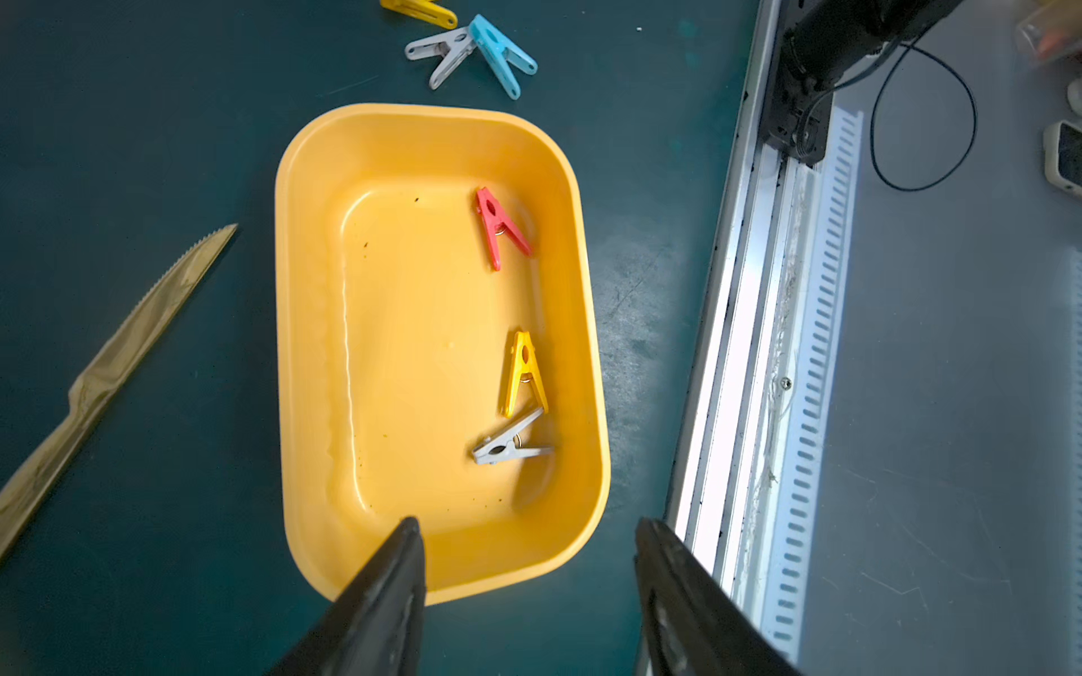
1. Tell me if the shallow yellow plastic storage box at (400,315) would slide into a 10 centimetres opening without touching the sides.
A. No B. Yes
A. No
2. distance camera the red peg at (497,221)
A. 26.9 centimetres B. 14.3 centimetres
A. 26.9 centimetres
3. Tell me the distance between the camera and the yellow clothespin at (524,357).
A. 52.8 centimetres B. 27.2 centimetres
B. 27.2 centimetres
